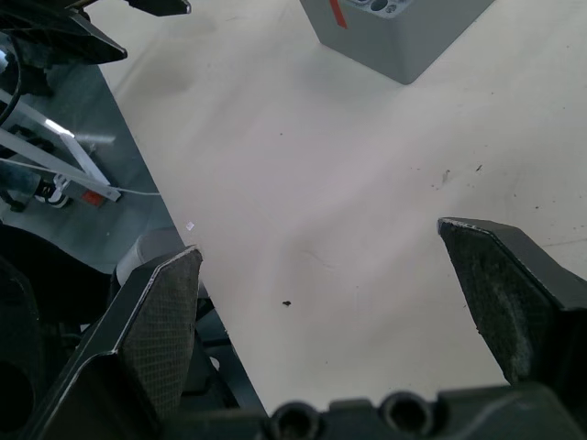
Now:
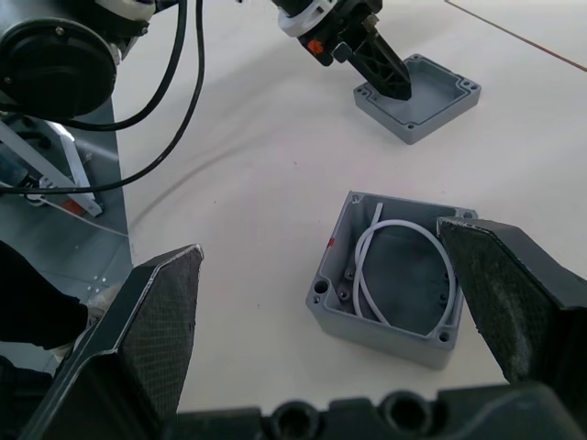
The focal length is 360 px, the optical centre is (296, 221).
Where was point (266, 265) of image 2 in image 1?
[285, 94]
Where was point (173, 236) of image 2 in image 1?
[179, 109]
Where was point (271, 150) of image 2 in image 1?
out of view
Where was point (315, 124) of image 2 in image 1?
out of view
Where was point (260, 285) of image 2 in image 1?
[283, 114]
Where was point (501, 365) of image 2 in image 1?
on the gripper
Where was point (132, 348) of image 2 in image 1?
on the gripper
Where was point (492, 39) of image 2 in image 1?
out of view
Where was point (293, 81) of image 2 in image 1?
out of view
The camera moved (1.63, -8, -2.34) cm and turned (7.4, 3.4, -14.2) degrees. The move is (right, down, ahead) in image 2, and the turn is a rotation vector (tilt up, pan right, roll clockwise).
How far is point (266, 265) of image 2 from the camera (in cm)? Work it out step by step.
Same point in image 1: (285, 94)
Lens distortion: small
With the camera's turn undone = (285, 94) rotated by (-7.4, -3.4, 14.2) degrees = (289, 142)
Parallax in y = 142 - 265 = -123 px
Pixels from centre = 142 - 221 = -79 px
Depth = (focal length × move down - pixels from centre × move ahead) / parallax = (360 × (-8) - (-79) × (-2.34)) / (-123) = (-2880 - 184.86) / (-123) = -3064.86 / (-123) = 24.9 cm
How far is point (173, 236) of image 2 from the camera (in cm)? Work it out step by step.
Same point in image 1: (179, 109)
Lens distortion: small
With the camera's turn undone = (179, 109) rotated by (-7.4, -3.4, 14.2) degrees = (185, 129)
Parallax in y = 129 - 236 = -107 px
Pixels from centre = 129 - 221 = -92 px
Depth = (focal length × move down - pixels from centre × move ahead) / parallax = (360 × (-8) - (-92) × (-2.34)) / (-107) = (-2880 - 215.28) / (-107) = -3095.28 / (-107) = 28.9 cm
